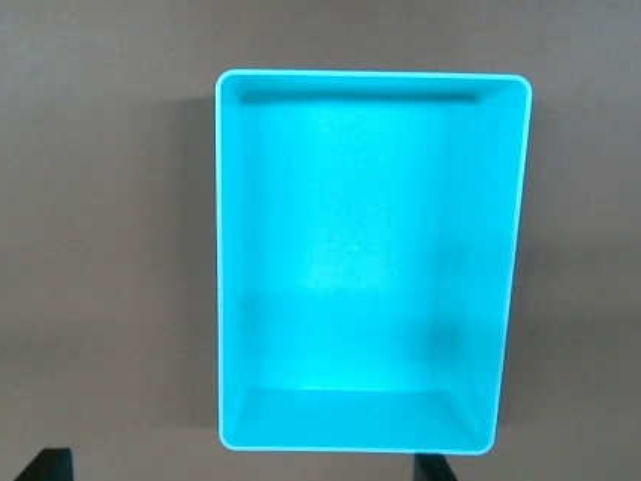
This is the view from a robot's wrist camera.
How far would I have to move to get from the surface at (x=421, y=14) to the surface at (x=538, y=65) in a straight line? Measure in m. It comes to 0.11 m.
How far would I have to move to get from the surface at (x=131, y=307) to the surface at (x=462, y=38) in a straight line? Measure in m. It comes to 0.40 m.
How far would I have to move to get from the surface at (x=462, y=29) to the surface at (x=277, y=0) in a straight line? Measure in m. It comes to 0.16 m.
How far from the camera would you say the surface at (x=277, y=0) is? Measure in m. Close to 0.51 m.
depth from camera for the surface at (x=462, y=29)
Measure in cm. It's about 52 cm away.
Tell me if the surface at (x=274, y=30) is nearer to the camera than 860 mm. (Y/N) Y
